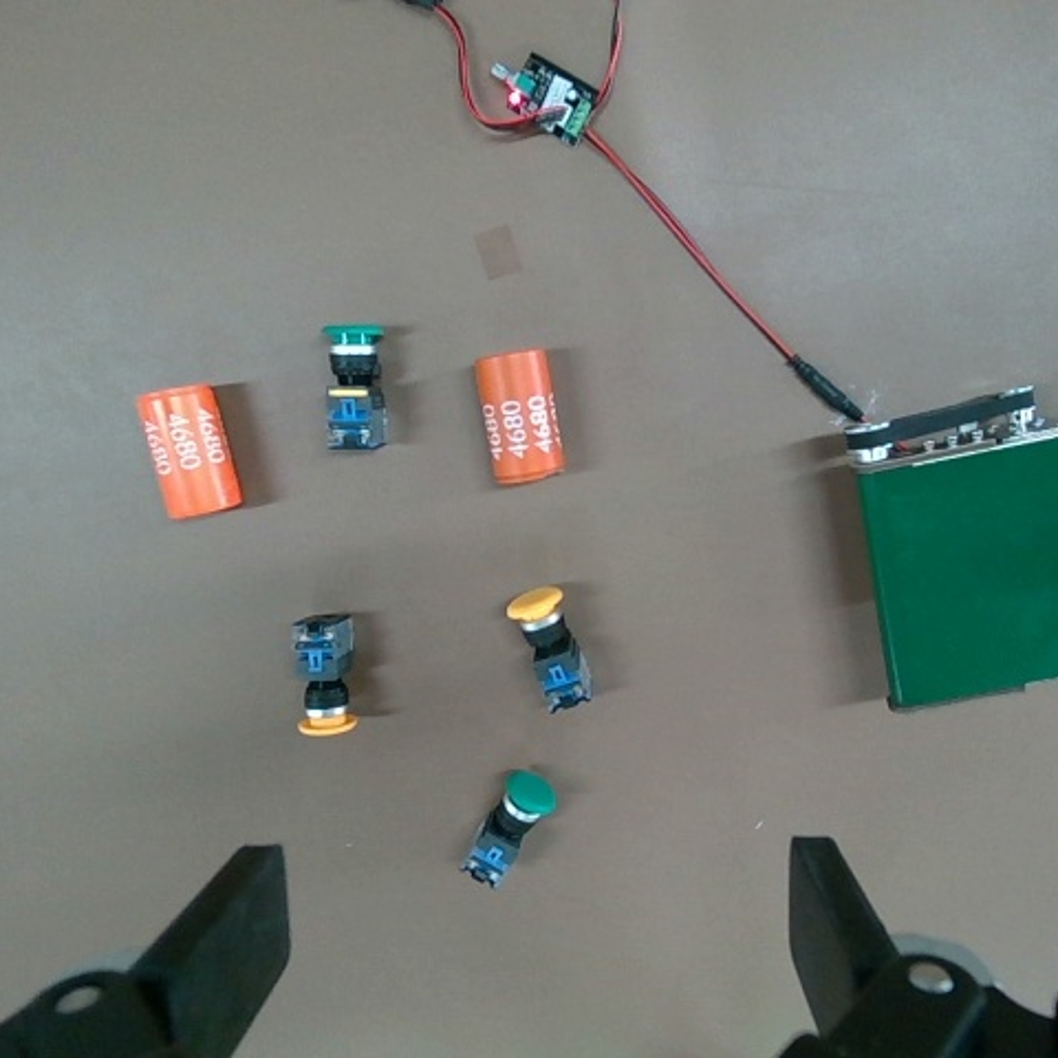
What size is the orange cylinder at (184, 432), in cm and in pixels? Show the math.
Actual size ~ 7.9 cm
Edges: (172, 389), (207, 512)
Size in pixels = sqrt((207 - 172)**2 + (512 - 389)**2) = 128 px
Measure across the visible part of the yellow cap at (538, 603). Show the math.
Actual size ~ 3.7 cm
Edges: (509, 618), (560, 593)
Size in pixels = sqrt((560 - 509)**2 + (618 - 593)**2) = 57 px
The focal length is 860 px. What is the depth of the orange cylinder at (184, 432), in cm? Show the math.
Depth = focal length * actual size / size in pixels = 860 * 7.9 / 128 = 53.1 cm
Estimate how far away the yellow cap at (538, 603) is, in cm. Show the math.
Depth = focal length * actual size / size in pixels = 860 * 3.7 / 57 = 55.8 cm
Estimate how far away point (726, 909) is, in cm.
63.4
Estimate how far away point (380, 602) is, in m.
0.595
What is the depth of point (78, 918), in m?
0.648
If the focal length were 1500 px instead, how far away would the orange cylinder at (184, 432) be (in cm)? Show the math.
Depth = focal length * actual size / size in pixels = 1500 * 7.9 / 128 = 92.6 cm
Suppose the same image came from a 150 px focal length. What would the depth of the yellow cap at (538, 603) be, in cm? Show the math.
Depth = focal length * actual size / size in pixels = 150 * 3.7 / 57 = 9.7 cm
